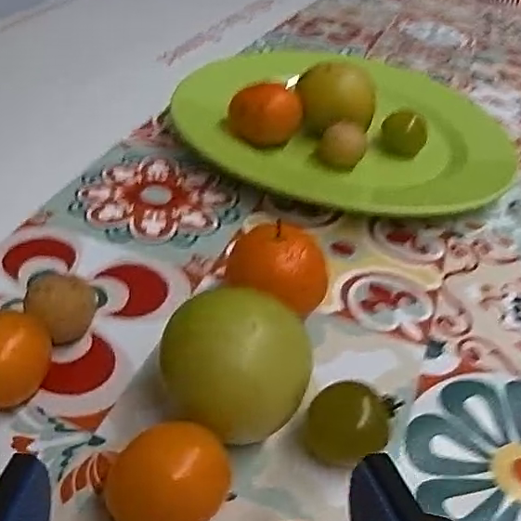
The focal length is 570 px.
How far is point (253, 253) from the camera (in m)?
0.215
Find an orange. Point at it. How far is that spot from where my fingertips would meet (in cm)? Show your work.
Where the fingertips would meet: at (204, 466), depth ≈ 12.9 cm
Orange: at (168, 483), depth ≈ 15.0 cm
Forward = object depth - fingertip depth = 15.0 - 12.9 = 2.1 cm
Right of the fingertips ≈ -1.0 cm
Down from the fingertips ≈ 1.1 cm
Distance = √(forward² + right² + down²) = √(2.1² + (-1.0)² + 1.1²) = 2.6 cm
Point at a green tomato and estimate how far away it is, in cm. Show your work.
Location: (348, 421)
Opposite edges: (337, 465), (358, 382)
Size in pixels = √((358 - 337)² + (465 - 382)²) = 86 px
Physical size ≈ 2.7 cm
Distance = focal length · physical size / size in pixels = 570 · 2.7 / 86 = 17.9 cm
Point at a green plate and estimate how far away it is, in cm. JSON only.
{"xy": [462, 169], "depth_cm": 30.5}
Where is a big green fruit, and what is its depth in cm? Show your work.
Location: (235, 349)
Opposite edges: (167, 324), (302, 398)
Size in pixels = √((302 - 167)² + (398 - 324)²) = 154 px
Physical size ≈ 4.6 cm
Distance = focal length · physical size / size in pixels = 570 · 4.6 / 154 = 17.0 cm
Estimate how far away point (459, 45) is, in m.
0.536
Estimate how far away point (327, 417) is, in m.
0.173
